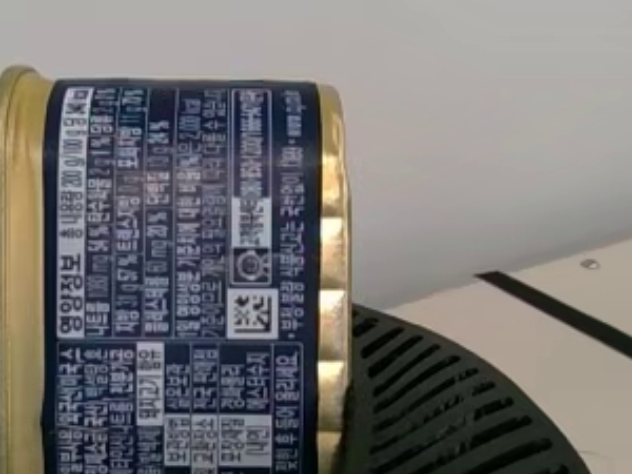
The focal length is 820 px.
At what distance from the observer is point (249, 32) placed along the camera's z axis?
1.762ft

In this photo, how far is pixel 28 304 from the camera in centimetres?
9.9

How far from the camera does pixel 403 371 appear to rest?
112 mm

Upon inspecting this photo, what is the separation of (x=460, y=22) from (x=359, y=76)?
0.300 ft

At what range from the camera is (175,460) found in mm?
99

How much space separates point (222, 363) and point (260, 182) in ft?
0.076

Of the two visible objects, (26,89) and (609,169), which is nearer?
(26,89)

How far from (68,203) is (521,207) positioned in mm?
676

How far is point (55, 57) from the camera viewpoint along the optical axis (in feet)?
1.558

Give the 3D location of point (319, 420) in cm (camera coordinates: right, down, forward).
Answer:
(0.0, 2.3, 10.2)

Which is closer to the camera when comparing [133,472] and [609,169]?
[133,472]

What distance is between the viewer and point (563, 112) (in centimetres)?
72.6

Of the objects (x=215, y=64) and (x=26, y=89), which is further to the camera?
(x=215, y=64)

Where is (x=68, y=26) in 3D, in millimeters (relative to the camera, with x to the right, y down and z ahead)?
(-143, -121, 474)

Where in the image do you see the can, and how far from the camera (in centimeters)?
(184, 378), 10.0 centimeters

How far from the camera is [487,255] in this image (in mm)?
739

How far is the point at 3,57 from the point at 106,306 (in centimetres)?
40.5

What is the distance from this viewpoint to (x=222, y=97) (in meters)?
0.107
